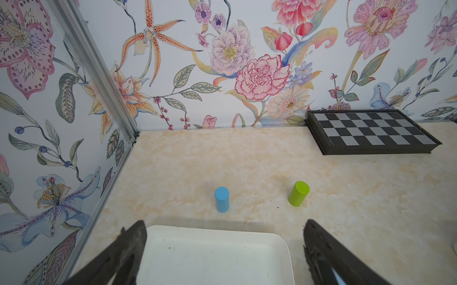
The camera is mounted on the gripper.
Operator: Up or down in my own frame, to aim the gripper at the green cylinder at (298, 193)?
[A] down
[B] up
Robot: A
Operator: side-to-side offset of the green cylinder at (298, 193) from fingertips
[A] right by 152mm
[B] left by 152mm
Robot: A
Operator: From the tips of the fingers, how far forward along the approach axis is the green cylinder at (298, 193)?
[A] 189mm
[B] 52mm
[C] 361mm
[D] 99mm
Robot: A
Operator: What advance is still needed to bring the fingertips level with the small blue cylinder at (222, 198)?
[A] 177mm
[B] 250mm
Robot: A
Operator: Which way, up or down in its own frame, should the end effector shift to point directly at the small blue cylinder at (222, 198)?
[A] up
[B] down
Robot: B
